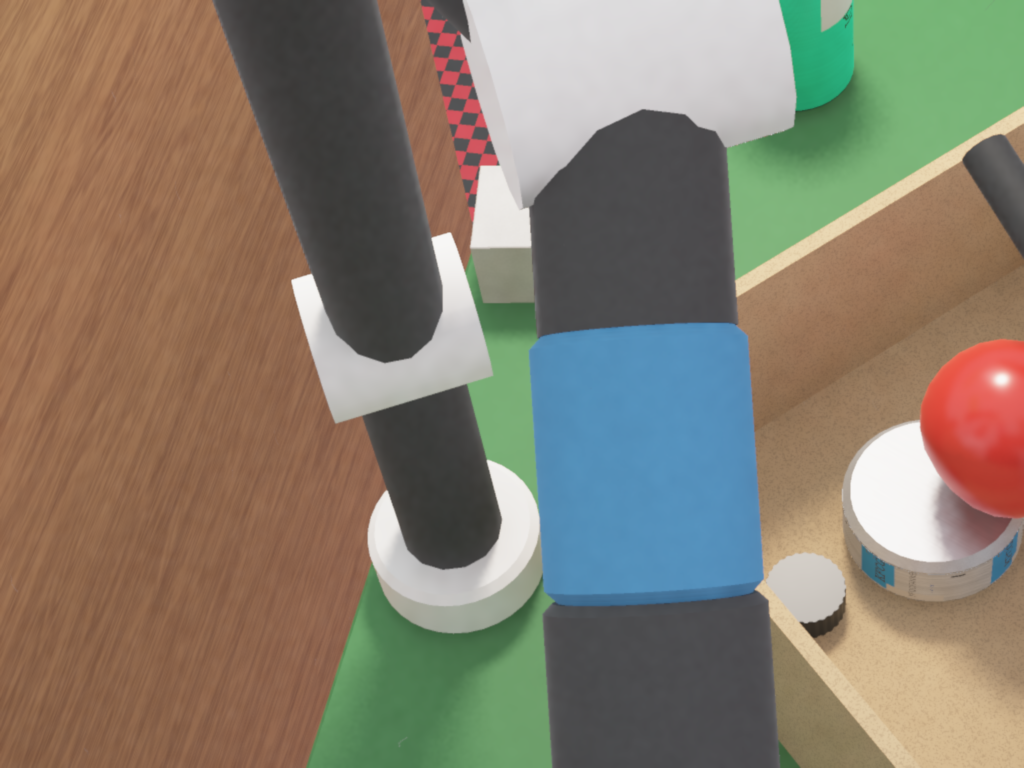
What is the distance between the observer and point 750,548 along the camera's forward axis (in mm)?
527

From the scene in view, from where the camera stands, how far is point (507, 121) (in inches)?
20.28

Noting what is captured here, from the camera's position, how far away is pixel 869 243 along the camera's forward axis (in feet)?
3.452

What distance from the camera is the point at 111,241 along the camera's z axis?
4.379ft

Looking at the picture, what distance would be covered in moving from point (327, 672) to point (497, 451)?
76.0cm

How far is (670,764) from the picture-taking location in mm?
512

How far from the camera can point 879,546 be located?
1.031 m

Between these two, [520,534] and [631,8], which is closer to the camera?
[631,8]

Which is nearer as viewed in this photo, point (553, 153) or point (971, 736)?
point (553, 153)

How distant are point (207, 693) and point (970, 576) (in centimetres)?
71.7

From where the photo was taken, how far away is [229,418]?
61.40 inches

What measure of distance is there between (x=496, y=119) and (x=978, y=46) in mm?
765

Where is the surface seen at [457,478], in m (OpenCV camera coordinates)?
(-0.024, 0.042, 0.998)

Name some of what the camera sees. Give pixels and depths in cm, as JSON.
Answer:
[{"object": "cap", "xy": [810, 591], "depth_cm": 104.3}]

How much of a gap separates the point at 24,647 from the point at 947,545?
21.96 inches

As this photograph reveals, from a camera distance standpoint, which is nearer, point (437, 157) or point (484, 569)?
point (484, 569)

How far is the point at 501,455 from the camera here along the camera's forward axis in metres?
1.131

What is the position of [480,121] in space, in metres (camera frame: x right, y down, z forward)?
(-0.035, -0.292, 2.475)
